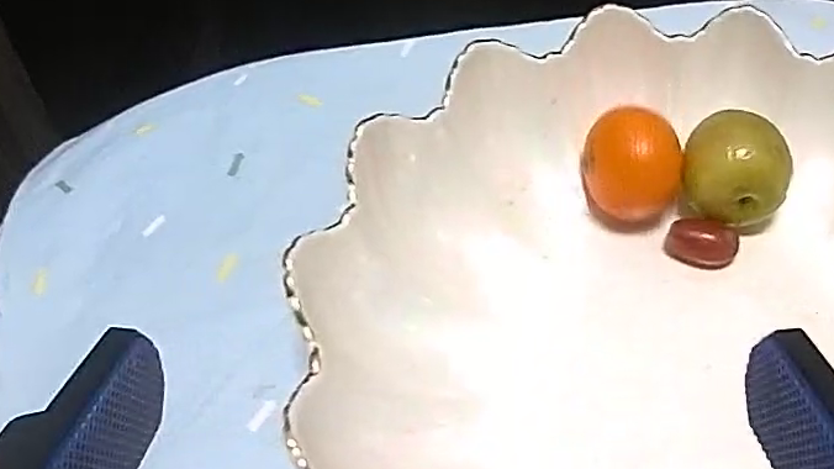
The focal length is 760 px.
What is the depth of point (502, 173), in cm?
31.3
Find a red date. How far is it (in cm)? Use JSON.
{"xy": [698, 241], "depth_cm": 29.2}
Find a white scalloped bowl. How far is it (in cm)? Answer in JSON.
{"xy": [521, 402], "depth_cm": 26.3}
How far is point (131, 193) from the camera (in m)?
0.361
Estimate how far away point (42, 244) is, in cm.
33.6
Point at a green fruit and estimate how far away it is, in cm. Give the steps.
Position in the image: (733, 157)
Opposite edges: (719, 220), (754, 113)
Size in pixels = sqrt((754 - 719)^2 + (220 - 113)^2) = 113 px
Physical size ≈ 4.6 cm
Distance from the camera = focal length * physical size / size in pixels = 760 * 4.6 / 113 = 30.9 cm
